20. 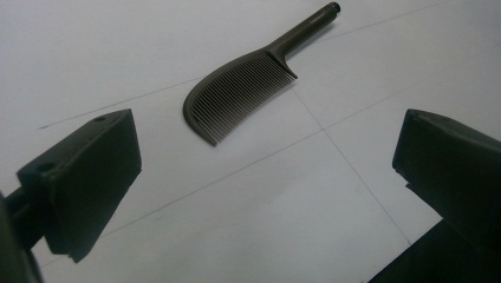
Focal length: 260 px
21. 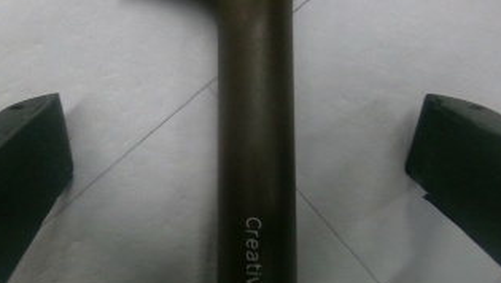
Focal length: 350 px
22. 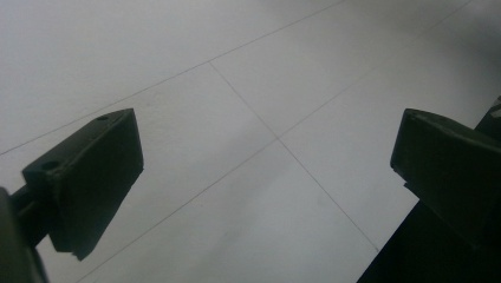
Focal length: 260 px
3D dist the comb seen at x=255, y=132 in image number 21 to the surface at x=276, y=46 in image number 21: 2 cm.
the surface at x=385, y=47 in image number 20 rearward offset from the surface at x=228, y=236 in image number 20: 12 cm.
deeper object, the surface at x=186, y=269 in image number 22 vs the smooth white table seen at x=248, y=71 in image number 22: The smooth white table seen at x=248, y=71 in image number 22.
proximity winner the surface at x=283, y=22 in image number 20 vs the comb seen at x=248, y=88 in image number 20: The comb seen at x=248, y=88 in image number 20.
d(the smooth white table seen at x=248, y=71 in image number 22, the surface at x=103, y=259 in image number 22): 18 cm.
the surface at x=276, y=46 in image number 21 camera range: 8 cm.
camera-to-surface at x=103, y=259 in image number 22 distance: 14 cm.
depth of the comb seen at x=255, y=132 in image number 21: 8 cm.
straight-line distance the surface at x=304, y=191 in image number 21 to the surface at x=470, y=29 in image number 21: 7 cm.
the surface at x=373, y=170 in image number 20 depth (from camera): 21 cm.
